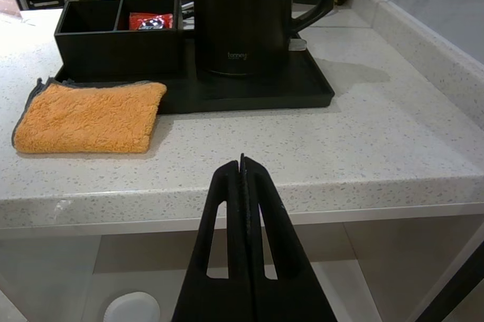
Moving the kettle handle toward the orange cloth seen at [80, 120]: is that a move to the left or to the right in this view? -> Left
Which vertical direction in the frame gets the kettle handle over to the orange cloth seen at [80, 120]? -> Down
